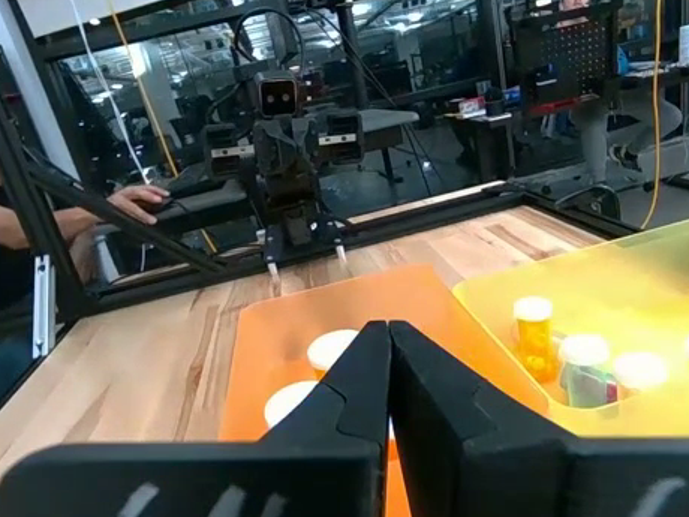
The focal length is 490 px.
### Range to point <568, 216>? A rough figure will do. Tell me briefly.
That's 672 mm.

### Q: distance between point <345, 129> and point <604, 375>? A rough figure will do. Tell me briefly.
It's about 414 mm.

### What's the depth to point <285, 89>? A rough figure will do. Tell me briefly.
592 mm or so.

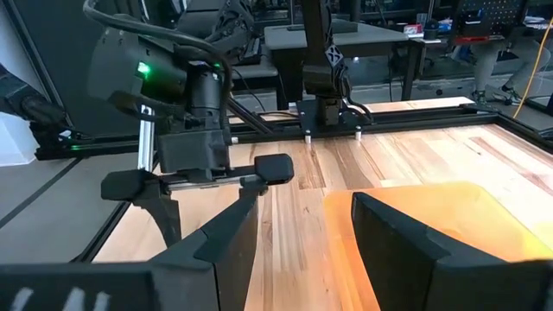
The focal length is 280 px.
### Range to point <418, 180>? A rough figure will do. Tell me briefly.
That's 450 mm.

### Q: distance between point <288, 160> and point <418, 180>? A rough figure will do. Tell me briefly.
It's about 268 mm.

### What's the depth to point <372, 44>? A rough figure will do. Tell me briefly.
911 mm or so.

